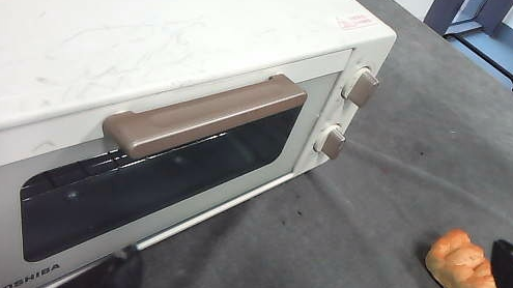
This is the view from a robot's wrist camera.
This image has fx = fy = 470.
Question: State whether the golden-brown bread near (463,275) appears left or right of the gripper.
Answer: Confirmed: right.

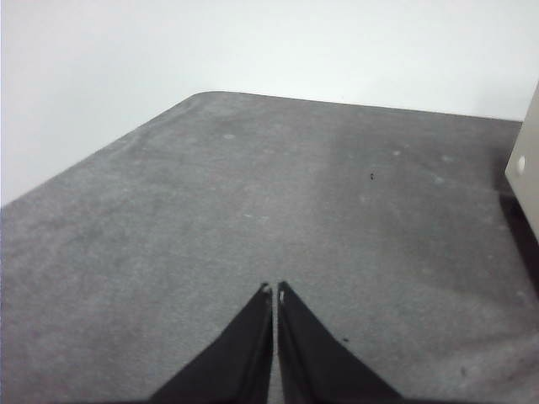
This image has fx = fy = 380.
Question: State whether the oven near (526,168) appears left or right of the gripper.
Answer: Confirmed: right.

